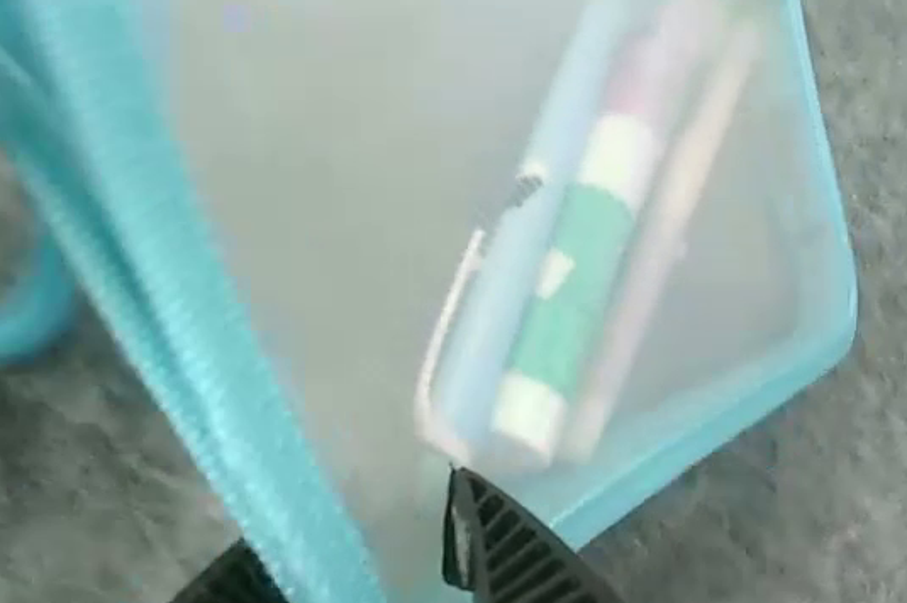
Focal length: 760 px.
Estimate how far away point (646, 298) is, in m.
0.203
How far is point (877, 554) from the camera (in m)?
0.222
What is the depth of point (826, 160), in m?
0.222
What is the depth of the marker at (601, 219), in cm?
20.3
